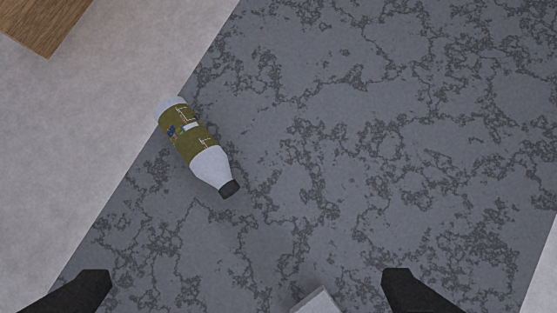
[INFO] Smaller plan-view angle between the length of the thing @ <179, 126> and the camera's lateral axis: 52 deg
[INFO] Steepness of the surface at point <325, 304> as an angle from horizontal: 0 deg
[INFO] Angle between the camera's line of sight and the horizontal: 77 deg
